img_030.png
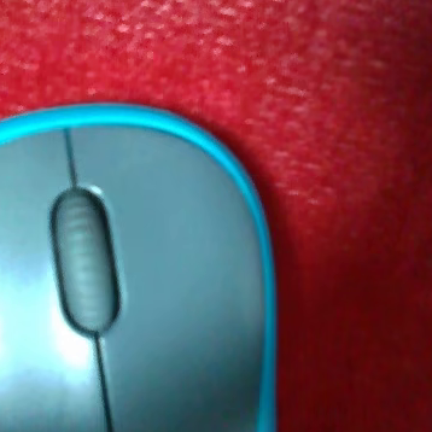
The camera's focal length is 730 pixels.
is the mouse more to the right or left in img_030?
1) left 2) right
1
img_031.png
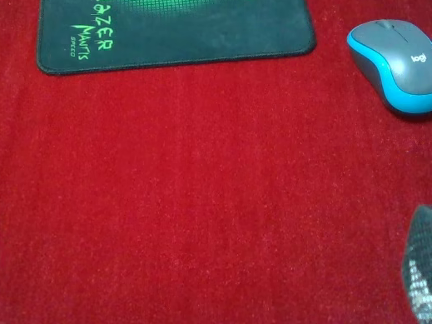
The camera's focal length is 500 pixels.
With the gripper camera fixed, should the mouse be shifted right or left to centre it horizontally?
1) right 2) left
2
